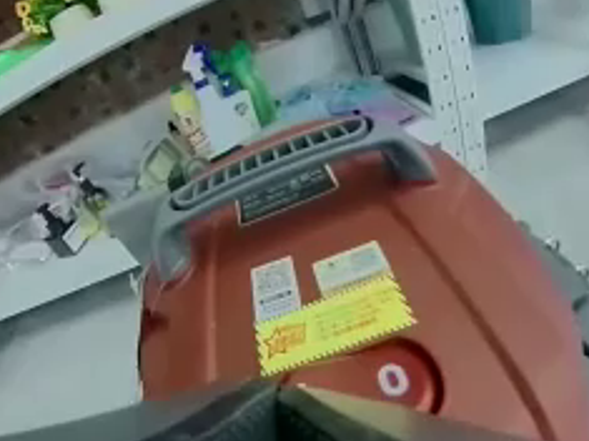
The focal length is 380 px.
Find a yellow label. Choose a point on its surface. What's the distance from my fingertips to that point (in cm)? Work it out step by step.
Where the fingertips would meet: at (256, 373), depth ≈ 10.7 cm
Yellow label: at (337, 326), depth ≈ 14.1 cm
Ahead = object depth - fingertip depth = 14.1 - 10.7 = 3.4 cm
Right of the fingertips ≈ 2.9 cm
Down from the fingertips ≈ -0.2 cm
Total distance = √(ahead² + right² + down²) = √(3.4² + 2.9² + (-0.2)²) = 4.5 cm
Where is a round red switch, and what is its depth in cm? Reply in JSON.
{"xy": [397, 382], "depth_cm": 11.6}
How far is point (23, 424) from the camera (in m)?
0.720
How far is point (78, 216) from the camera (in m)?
0.911
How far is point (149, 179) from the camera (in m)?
0.950
